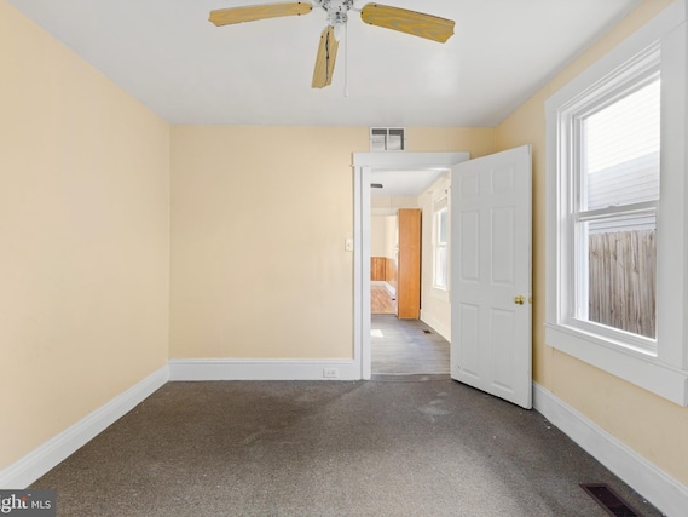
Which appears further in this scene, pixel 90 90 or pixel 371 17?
pixel 90 90

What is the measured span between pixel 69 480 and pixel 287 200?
8.06ft

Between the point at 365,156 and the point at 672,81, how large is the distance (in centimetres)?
226

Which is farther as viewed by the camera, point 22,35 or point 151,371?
point 151,371

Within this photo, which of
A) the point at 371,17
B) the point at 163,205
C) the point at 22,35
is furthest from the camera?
the point at 163,205

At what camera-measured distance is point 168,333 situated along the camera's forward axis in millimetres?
3424

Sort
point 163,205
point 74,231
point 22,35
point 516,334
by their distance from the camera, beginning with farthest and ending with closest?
point 163,205, point 516,334, point 74,231, point 22,35

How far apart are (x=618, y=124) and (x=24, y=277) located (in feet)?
11.0

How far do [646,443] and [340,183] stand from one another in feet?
9.32

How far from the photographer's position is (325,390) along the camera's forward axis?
3118 mm

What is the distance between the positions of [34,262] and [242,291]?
1.65m

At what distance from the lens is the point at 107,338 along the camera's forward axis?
256 centimetres

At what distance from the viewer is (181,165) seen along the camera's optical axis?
3.41 meters

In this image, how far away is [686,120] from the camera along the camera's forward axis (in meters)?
1.45

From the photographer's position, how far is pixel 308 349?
341 cm

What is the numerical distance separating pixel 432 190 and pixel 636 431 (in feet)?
15.6

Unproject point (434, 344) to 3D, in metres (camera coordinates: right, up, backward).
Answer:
(1.23, -1.16, -4.66)

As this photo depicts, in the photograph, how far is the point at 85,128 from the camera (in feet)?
7.63

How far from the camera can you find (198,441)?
230 centimetres

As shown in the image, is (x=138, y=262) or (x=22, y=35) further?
(x=138, y=262)

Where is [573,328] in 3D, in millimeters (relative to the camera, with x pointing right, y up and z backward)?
(1516, -461, -2228)

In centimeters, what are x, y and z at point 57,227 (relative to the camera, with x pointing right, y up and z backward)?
(-166, 18, -211)

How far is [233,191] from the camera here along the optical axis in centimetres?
341
